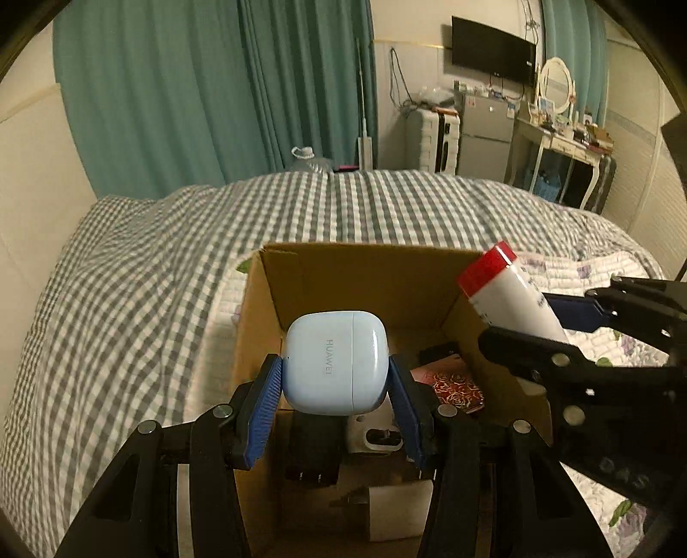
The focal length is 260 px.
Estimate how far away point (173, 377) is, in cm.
20.7
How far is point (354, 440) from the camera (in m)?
0.17
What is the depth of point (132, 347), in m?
0.21
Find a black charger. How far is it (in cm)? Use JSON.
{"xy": [316, 451], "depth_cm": 16.2}
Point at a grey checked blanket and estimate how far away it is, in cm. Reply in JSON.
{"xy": [150, 279], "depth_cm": 27.2}
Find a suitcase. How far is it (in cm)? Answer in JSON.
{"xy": [434, 142], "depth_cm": 139.2}
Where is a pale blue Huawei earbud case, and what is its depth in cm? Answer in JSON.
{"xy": [337, 361], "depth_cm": 10.9}
